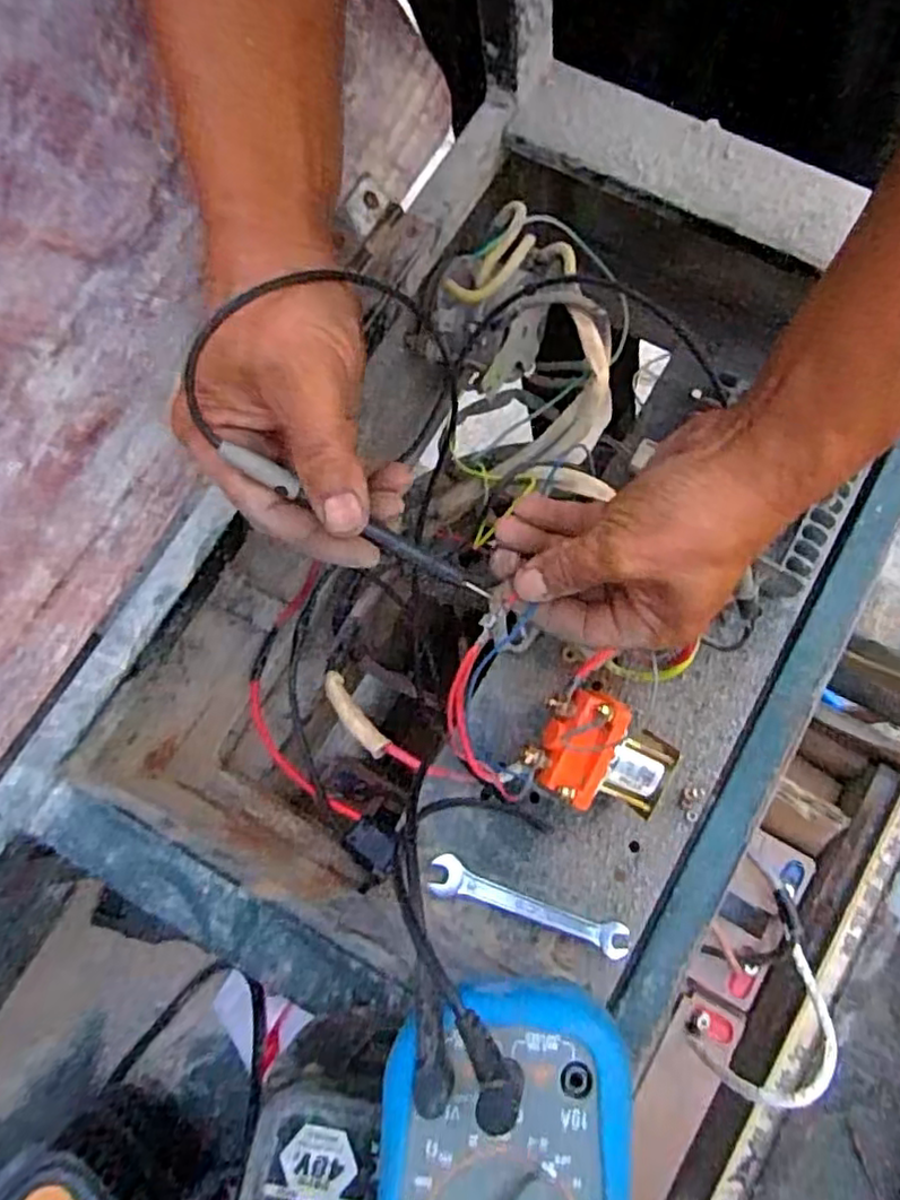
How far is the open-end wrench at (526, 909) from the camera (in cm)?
42.4
